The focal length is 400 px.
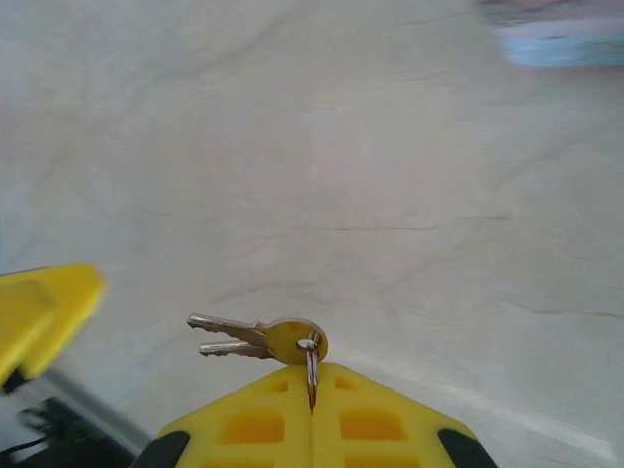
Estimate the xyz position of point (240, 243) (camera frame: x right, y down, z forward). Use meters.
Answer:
(-0.057, 0.007, 0.315)

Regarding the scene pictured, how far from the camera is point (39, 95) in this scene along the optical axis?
0.45 m

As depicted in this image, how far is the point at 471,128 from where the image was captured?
8.69 inches

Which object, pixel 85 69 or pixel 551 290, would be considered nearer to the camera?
pixel 551 290

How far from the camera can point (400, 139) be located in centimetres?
24.2

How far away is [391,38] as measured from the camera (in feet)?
0.78

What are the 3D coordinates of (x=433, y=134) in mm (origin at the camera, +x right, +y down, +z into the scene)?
(70, -58, 231)

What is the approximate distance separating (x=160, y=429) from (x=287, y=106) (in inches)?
13.31

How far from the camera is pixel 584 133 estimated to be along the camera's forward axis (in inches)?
7.66

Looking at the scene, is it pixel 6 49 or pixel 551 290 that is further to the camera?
pixel 6 49

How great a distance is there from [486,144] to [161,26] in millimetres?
287

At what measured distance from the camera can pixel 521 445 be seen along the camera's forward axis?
0.729 ft

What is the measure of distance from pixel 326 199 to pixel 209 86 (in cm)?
14.0

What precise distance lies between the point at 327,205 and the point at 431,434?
0.22m

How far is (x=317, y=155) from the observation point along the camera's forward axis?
272 mm

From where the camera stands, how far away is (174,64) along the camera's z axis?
33.4 cm

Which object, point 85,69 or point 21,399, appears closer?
point 85,69

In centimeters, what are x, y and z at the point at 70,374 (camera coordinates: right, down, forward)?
(-29.7, 17.4, 47.6)

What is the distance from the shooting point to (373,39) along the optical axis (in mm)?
244

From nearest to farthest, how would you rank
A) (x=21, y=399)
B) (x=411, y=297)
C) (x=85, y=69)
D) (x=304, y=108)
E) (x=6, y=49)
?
(x=411, y=297) < (x=304, y=108) < (x=85, y=69) < (x=6, y=49) < (x=21, y=399)

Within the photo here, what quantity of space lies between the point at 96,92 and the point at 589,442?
1.580 feet

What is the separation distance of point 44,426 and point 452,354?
21.13 inches

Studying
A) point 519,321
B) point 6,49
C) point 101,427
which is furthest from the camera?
point 6,49
